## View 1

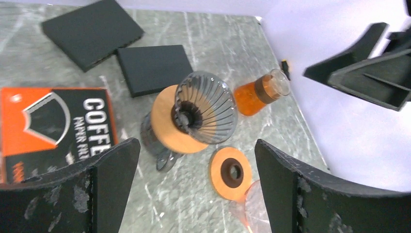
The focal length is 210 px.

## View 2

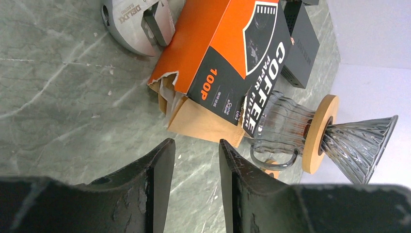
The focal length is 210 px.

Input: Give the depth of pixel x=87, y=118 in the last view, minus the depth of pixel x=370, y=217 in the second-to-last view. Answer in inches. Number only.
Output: 4.1
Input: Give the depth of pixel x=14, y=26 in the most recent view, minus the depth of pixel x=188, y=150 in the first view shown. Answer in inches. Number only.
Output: -8.8
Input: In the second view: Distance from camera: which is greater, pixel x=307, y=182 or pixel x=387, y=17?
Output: pixel x=307, y=182
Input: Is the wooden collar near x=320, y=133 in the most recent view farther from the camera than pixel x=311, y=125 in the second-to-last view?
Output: No.
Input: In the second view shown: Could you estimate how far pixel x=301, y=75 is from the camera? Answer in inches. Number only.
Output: 15.9
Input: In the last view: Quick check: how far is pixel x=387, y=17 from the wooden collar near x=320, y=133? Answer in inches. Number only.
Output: 16.9
